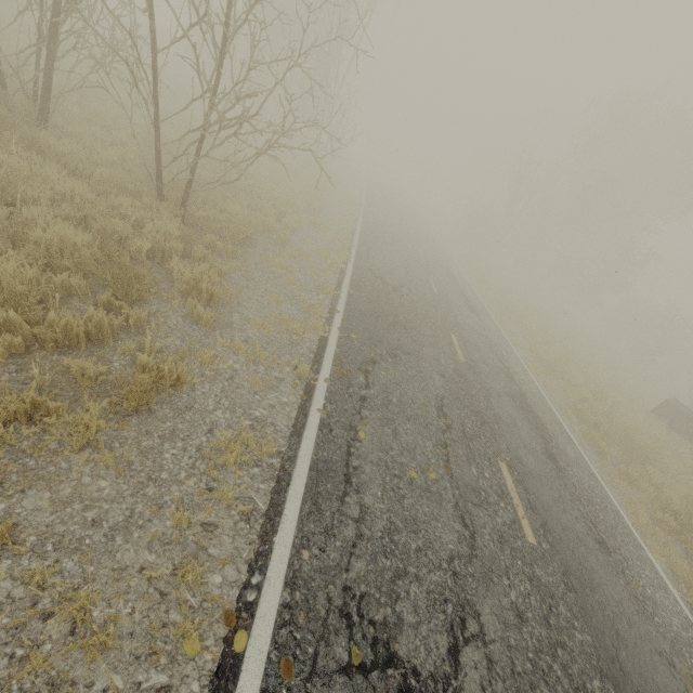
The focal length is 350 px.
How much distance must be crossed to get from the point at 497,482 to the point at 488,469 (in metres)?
0.24

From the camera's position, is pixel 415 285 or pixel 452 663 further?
pixel 415 285

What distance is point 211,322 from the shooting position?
216 inches

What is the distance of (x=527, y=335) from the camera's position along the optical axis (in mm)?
16875

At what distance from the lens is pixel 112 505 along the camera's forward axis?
309 centimetres

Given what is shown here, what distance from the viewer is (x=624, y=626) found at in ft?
15.5

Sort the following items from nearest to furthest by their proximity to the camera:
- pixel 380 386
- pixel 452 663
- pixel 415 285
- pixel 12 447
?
pixel 12 447
pixel 452 663
pixel 380 386
pixel 415 285

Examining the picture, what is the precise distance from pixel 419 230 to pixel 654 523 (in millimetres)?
21566

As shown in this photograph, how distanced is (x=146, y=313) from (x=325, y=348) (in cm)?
303

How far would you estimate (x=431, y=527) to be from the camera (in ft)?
14.4

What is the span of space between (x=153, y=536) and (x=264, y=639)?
4.14 ft

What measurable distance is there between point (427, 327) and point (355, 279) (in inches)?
100

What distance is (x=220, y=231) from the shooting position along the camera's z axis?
8.30 m

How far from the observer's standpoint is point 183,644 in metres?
2.58

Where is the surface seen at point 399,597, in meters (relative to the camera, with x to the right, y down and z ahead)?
(0.53, 2.54, 3.51)

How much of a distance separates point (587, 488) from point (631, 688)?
3996mm

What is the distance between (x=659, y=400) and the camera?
2028 cm

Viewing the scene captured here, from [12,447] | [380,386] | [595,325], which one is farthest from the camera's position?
[595,325]

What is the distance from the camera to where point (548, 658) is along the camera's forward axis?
3756 millimetres

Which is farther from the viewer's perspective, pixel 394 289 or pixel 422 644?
pixel 394 289

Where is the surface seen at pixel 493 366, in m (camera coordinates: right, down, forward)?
(4.36, 0.60, 10.30)

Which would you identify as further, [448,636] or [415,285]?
[415,285]
